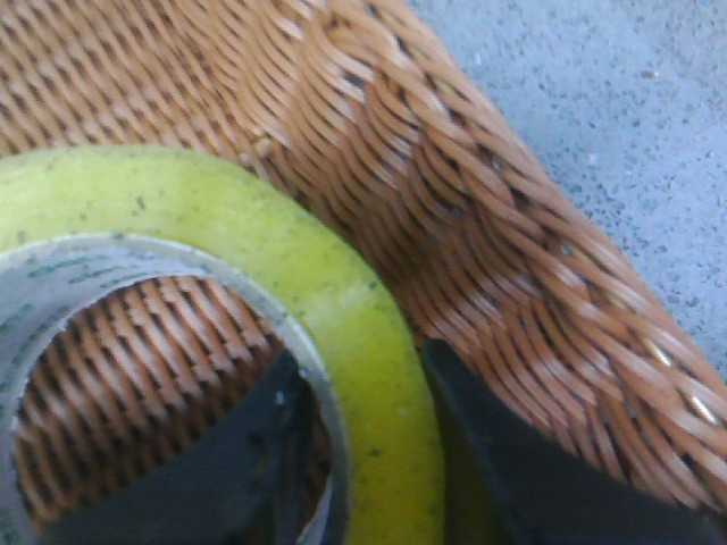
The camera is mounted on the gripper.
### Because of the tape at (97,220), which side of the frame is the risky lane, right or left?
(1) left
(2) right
1

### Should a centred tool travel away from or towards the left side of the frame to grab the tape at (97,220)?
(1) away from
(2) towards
2

